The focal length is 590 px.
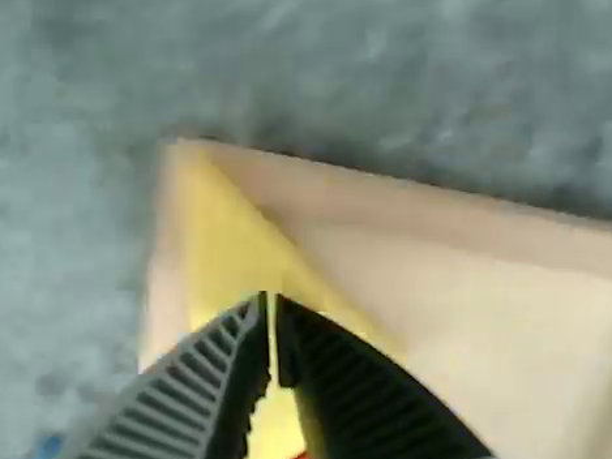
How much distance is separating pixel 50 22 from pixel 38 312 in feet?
0.247

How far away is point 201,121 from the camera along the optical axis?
0.127m

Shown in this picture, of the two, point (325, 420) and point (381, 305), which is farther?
point (381, 305)

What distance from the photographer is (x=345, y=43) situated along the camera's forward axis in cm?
11.9

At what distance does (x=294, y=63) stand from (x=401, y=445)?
77 mm

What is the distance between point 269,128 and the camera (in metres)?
0.126

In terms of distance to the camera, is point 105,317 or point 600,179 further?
point 105,317

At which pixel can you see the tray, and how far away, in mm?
[467, 219], 127 mm

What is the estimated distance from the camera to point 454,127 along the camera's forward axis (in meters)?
0.123

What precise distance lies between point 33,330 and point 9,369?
18 mm

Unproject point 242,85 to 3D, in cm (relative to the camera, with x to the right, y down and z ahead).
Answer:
(-1.3, -3.0, 12.4)

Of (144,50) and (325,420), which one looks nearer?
(325,420)

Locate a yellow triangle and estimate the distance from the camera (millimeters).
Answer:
(213, 243), 133 millimeters

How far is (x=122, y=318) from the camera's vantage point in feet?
0.516

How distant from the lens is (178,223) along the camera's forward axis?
0.135 meters

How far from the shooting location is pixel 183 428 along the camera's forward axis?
3.48 inches

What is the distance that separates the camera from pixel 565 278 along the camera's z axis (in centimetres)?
13.2

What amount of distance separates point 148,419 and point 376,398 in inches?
1.39

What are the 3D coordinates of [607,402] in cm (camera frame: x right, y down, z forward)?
(7.2, 4.1, 14.0)
